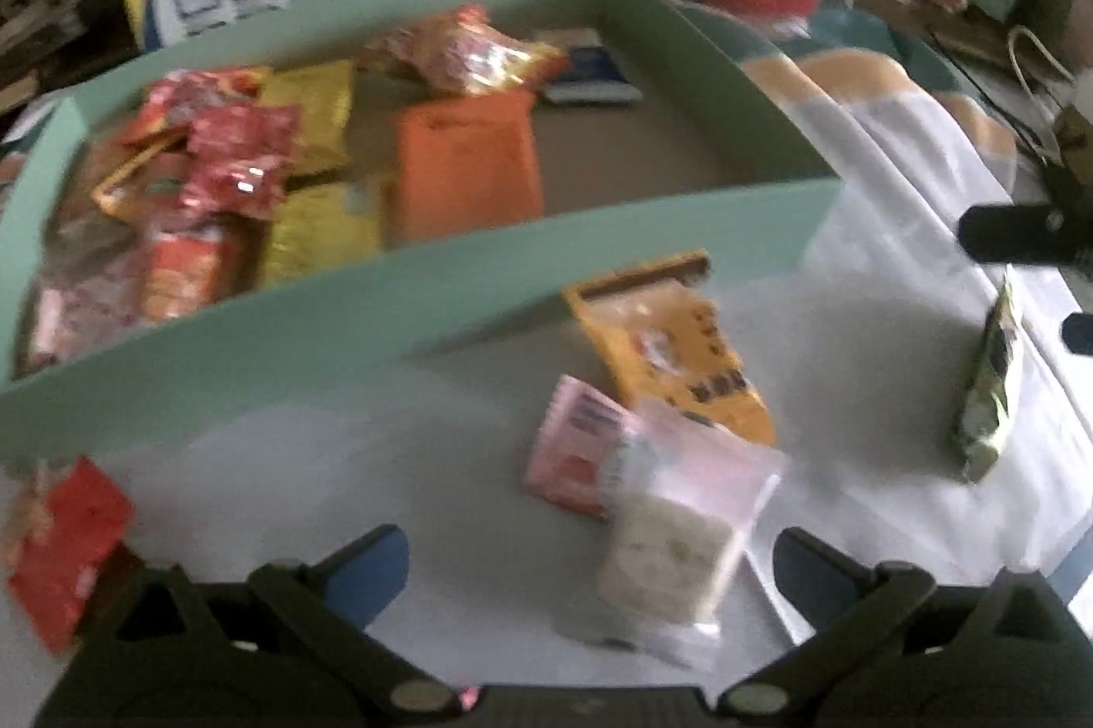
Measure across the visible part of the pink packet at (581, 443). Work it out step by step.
Real size ≈ 4.0 cm
Edge pixels: (560, 506), (599, 390)
Size in the image = sqrt((599 - 560)^2 + (506 - 390)^2) = 122 px
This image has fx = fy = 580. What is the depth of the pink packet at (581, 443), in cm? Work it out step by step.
Depth = focal length * real size / size in the image = 580 * 4.0 / 122 = 19.0 cm
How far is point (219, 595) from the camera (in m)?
0.08
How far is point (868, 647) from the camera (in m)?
0.07
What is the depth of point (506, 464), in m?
0.20
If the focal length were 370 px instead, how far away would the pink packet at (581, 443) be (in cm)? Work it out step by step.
Depth = focal length * real size / size in the image = 370 * 4.0 / 122 = 12.1 cm
